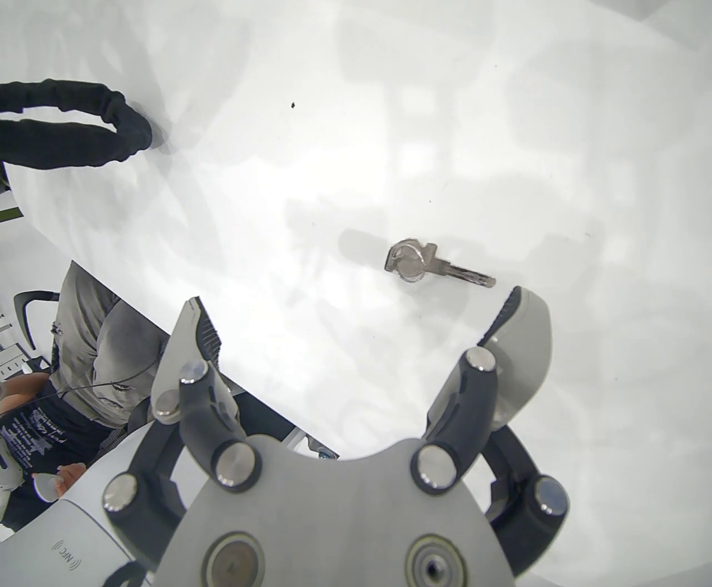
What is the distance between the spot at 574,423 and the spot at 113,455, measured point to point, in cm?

54.9 cm

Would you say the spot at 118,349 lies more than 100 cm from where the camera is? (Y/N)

N

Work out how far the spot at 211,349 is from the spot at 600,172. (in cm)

18.4 cm

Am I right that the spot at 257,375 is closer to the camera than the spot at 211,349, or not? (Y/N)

N

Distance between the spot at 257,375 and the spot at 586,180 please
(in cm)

32.2 cm

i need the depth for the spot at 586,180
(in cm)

11.2 cm

